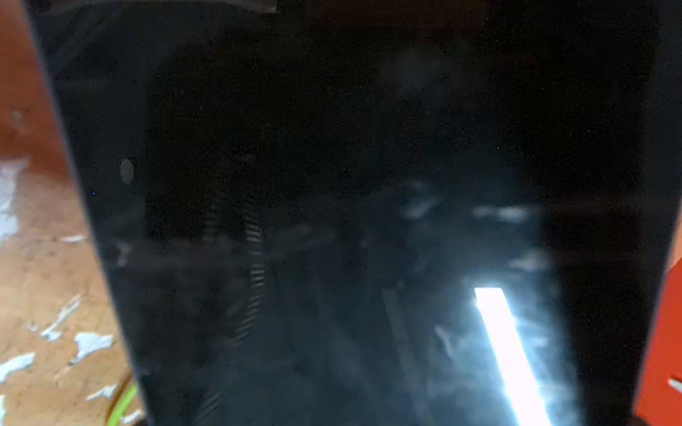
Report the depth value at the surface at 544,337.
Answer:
That's 7.6 cm.
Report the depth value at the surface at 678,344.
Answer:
That's 67.2 cm.
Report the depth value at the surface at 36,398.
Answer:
That's 13.6 cm.
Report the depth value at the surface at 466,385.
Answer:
That's 8.1 cm.
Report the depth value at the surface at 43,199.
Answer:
That's 10.3 cm.
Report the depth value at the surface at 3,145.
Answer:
That's 9.2 cm.
